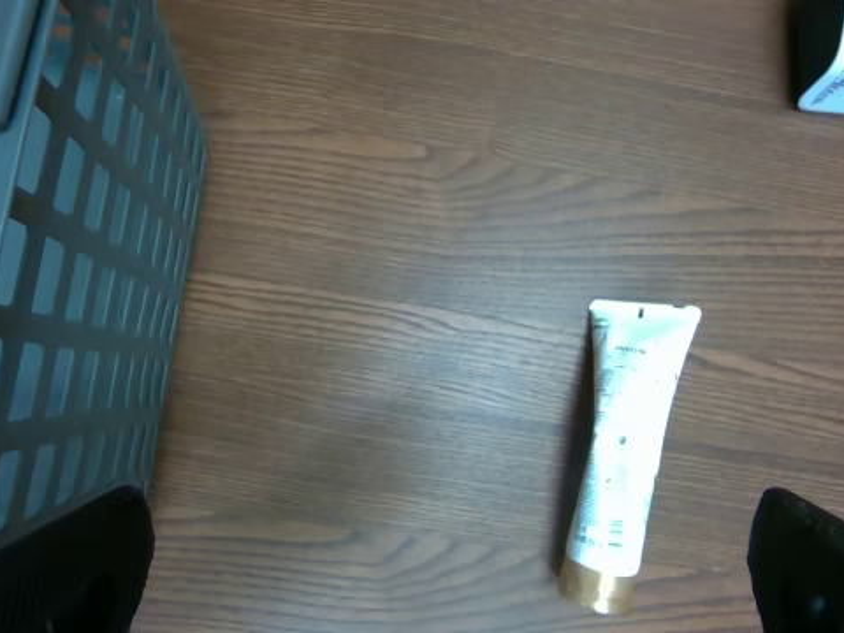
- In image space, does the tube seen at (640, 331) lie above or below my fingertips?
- Above.
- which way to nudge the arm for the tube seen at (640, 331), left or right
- Right.
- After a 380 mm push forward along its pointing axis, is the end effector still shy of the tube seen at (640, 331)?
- no
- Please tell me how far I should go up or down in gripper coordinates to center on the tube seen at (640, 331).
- Down 112 mm.
